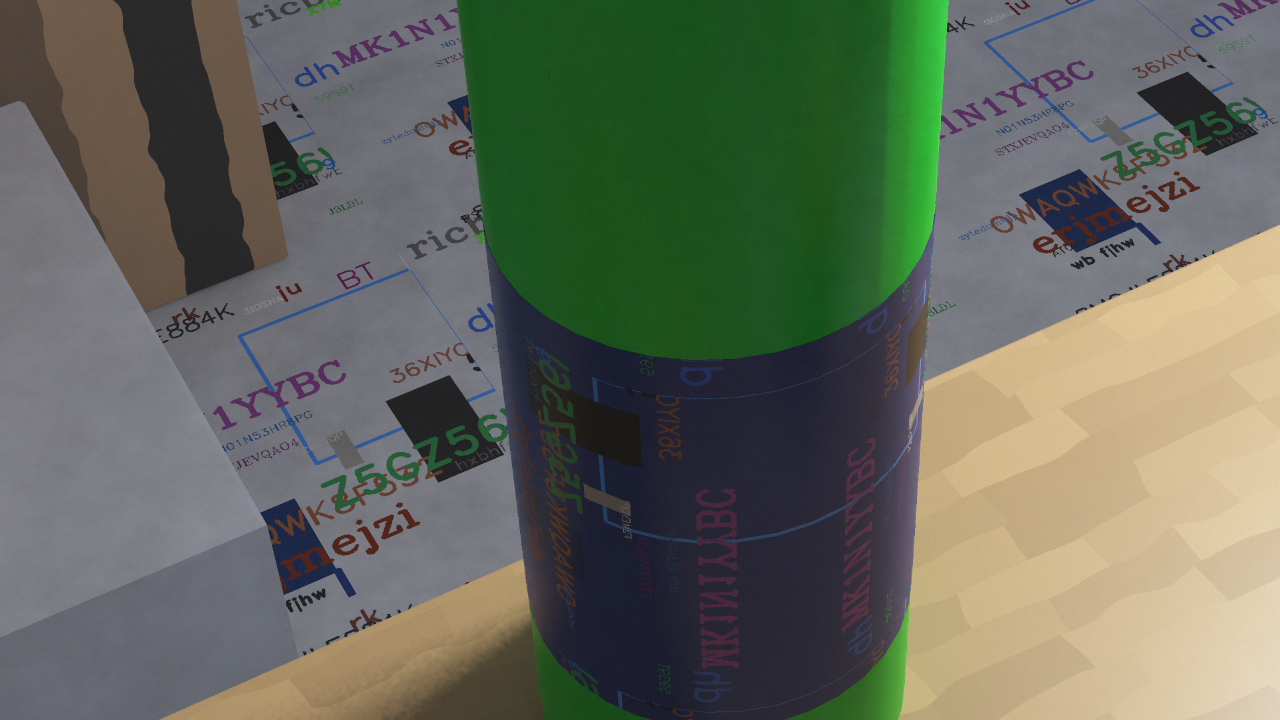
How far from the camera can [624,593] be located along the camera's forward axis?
1.608ft

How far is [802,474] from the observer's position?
0.462 m

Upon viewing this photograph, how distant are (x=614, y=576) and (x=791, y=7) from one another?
0.150 m

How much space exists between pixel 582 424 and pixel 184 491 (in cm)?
108.4

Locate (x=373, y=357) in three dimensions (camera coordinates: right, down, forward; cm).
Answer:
(-21.6, -0.2, 193.2)

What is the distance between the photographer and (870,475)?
1.561 ft

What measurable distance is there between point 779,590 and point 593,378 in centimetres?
6.9

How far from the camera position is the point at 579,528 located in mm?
484

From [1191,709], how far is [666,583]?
15.3 centimetres

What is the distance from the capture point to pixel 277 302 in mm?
1981

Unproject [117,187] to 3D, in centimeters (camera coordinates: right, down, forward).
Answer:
(-41.1, -13.6, 187.9)

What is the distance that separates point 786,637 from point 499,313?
9.4cm

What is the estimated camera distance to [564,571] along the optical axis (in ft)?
1.641

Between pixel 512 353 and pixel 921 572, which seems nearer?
pixel 512 353

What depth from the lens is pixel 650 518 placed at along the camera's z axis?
469 mm

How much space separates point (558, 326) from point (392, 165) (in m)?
1.673

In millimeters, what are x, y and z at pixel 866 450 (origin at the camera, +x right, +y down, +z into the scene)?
(45, 18, 469)

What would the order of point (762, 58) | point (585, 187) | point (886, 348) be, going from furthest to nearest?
point (886, 348) → point (585, 187) → point (762, 58)

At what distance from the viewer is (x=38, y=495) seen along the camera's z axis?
150.7 cm

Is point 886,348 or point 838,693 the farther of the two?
point 838,693

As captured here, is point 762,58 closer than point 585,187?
Yes

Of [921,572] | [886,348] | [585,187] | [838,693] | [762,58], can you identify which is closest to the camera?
[762,58]

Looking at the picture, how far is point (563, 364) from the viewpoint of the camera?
0.450m
